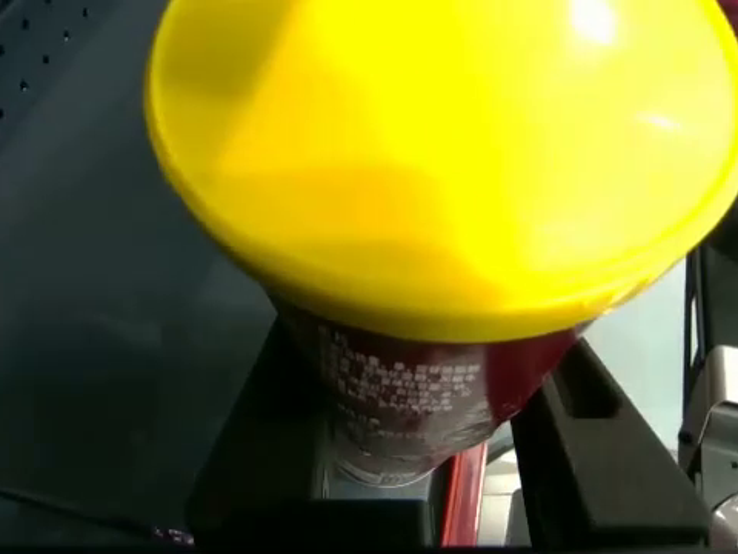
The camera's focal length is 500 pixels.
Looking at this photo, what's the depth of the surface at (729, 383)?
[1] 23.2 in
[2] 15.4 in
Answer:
[2]
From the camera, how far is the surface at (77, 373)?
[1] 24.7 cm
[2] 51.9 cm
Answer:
[1]
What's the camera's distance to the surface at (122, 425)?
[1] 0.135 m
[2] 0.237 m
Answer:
[2]
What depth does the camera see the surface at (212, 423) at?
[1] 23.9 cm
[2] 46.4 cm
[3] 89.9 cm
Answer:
[1]
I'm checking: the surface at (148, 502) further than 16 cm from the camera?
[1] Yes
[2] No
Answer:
[1]
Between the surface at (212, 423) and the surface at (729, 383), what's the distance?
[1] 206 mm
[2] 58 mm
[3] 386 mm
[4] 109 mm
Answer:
[3]
